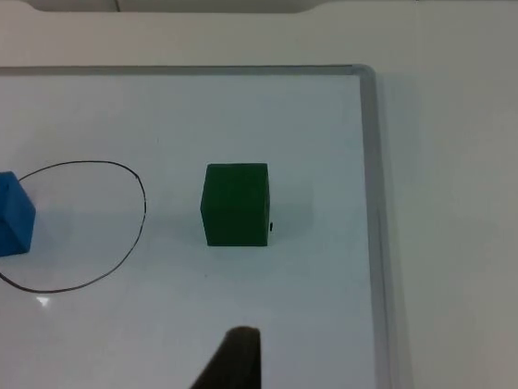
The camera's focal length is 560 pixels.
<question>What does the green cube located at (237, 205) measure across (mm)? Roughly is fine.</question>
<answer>52</answer>
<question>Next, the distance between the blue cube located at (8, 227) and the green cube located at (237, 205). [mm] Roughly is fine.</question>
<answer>175</answer>
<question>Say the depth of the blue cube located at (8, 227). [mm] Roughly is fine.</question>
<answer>433</answer>
